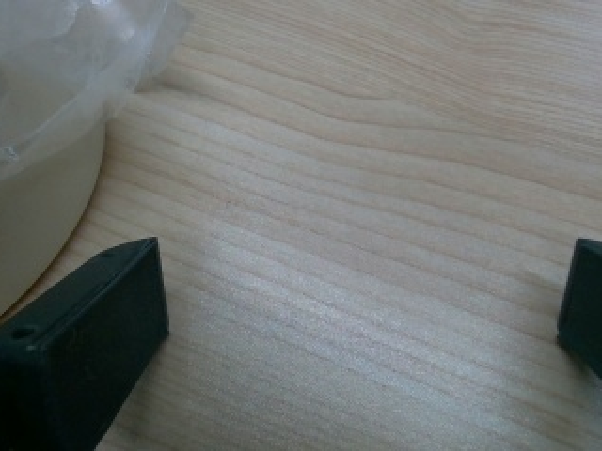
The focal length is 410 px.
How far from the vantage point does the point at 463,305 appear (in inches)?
3.91

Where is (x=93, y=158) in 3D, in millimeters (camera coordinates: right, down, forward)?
(-59, -19, 120)

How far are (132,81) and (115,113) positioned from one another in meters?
0.01

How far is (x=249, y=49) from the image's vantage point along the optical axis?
0.14 m

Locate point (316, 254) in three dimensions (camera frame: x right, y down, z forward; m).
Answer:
(0.004, 0.008, 0.108)

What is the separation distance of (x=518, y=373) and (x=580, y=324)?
0.073ft

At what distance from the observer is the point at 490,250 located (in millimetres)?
104

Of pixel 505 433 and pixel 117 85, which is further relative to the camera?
pixel 117 85

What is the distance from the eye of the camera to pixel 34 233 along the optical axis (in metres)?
0.11

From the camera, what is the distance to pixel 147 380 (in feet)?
0.31

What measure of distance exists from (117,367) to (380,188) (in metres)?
0.08

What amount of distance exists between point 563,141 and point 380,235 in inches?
2.48

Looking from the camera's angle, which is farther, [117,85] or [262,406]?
[117,85]

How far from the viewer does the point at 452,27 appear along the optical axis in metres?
0.14

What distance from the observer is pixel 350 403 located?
9.2cm

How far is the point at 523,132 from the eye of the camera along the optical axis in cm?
11.8

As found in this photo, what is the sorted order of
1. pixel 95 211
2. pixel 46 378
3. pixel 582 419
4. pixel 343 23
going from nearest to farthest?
pixel 46 378
pixel 582 419
pixel 95 211
pixel 343 23

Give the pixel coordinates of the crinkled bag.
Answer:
(29, 64)
